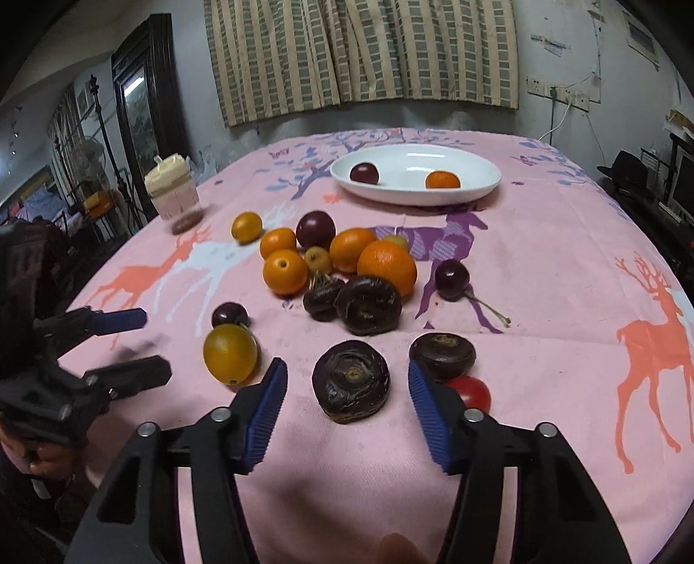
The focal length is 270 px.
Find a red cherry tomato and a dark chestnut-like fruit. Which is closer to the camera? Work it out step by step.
Red cherry tomato: pixel (473, 390), depth ≈ 11.5 cm
Dark chestnut-like fruit: pixel (350, 378), depth ≈ 13.5 cm
Comparison: 11.5 < 13.5
Closer: red cherry tomato
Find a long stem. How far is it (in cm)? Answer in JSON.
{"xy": [504, 320], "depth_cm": 17.0}
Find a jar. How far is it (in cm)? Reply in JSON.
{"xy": [172, 191], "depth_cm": 32.2}
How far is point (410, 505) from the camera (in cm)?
9.5
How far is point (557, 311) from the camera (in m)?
0.164
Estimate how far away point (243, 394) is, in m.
0.086
